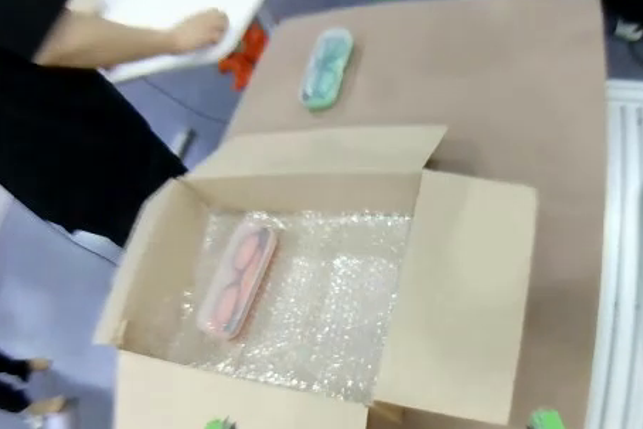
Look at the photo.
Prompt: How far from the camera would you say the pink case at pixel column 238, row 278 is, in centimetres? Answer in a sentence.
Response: Looking through the camera, the pink case at pixel column 238, row 278 is about 65 cm away.

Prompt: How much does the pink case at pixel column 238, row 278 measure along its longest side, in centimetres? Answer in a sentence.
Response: Taking its longest dimension, the pink case at pixel column 238, row 278 measures about 16 cm.

